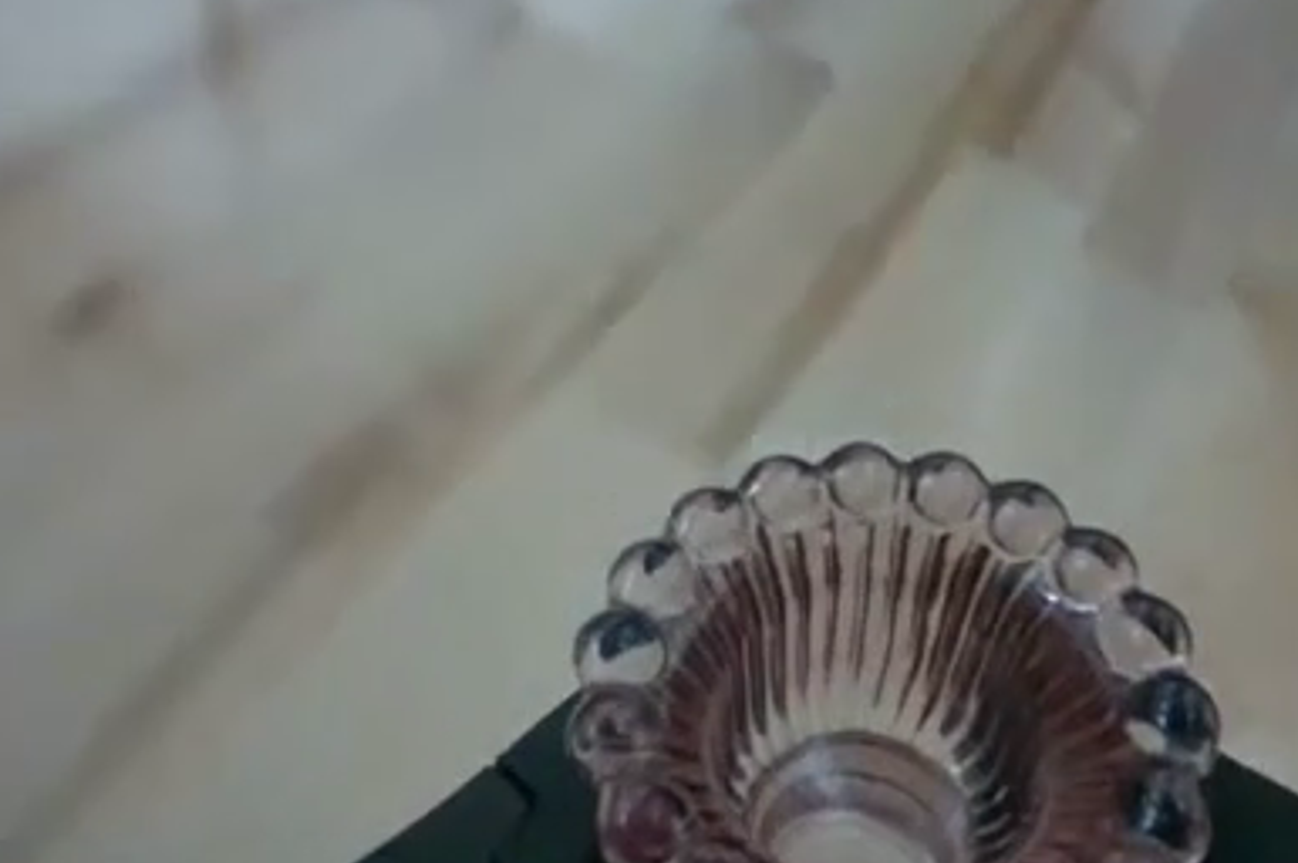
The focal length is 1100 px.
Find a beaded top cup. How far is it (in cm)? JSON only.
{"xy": [895, 696], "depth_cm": 9.1}
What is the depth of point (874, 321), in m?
0.28
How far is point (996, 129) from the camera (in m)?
0.34
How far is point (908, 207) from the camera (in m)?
0.31
